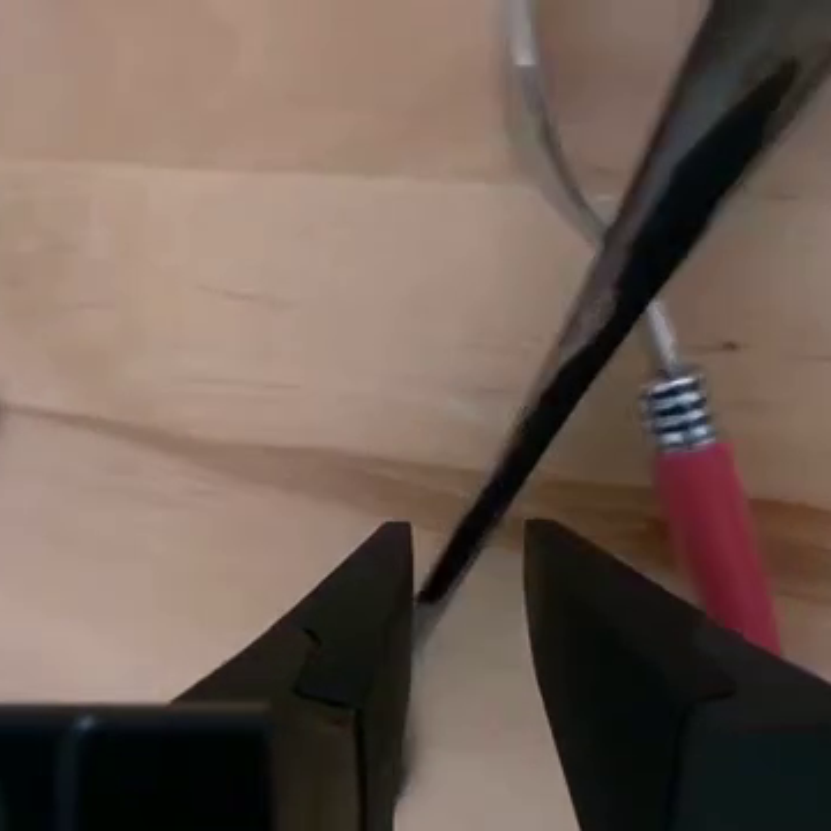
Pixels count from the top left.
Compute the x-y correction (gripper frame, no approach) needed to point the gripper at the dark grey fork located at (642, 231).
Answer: 2.1 centimetres right, then 4.4 centimetres up
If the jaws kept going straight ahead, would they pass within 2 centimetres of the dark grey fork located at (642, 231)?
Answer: nope
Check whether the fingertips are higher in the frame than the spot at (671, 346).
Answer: nope
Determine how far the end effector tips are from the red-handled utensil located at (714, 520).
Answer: 3.3 centimetres
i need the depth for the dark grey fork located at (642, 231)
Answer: 10.0 centimetres
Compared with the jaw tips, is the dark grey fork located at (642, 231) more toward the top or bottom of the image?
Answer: top
